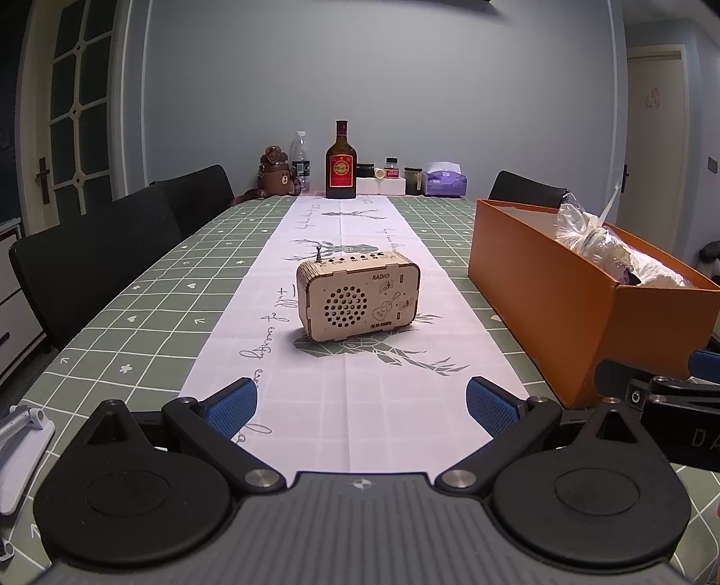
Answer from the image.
Q1. To drag the orange box at x=566, y=311 away from the centre of the photo, which way should it be pulled, right or left?
A: right
B: left
A1. A: right

Q2. Does a leftward nudge carry the orange box at x=566, y=311 toward the centre or away from the centre of the image?
A: toward the centre
B: away from the centre
A2. A: toward the centre

